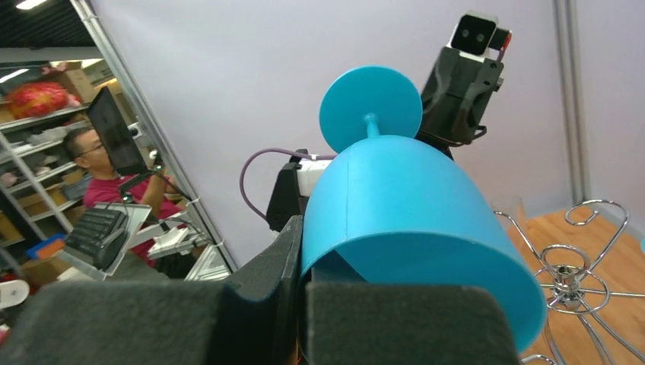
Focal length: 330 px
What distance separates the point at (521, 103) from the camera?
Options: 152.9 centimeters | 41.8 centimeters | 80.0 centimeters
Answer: 80.0 centimeters
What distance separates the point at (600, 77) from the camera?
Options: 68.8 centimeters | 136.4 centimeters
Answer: 68.8 centimeters
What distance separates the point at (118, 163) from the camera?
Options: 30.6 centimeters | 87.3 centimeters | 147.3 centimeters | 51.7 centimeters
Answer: 87.3 centimeters
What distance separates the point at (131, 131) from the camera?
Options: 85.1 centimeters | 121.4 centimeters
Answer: 85.1 centimeters
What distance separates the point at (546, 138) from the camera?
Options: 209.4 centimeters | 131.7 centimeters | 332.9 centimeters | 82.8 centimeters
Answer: 82.8 centimeters
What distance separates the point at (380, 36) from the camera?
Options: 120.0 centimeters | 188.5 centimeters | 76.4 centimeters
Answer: 76.4 centimeters
